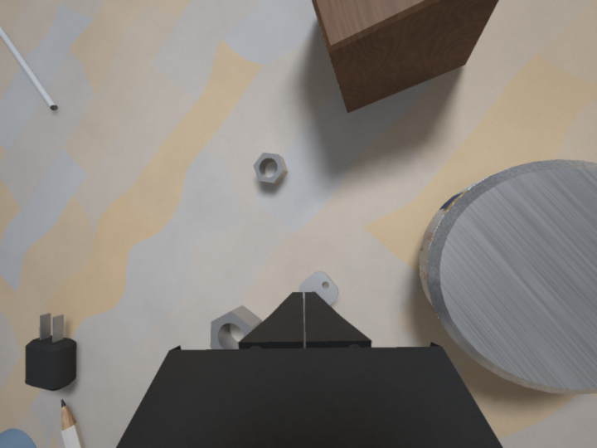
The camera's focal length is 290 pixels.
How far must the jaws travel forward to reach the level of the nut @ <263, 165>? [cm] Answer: 3.8cm
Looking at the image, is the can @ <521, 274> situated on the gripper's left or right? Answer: right
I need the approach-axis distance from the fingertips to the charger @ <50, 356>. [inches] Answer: 0.7in
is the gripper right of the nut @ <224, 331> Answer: yes
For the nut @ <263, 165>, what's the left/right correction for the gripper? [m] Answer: left: 0.023m
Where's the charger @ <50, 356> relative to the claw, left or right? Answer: left
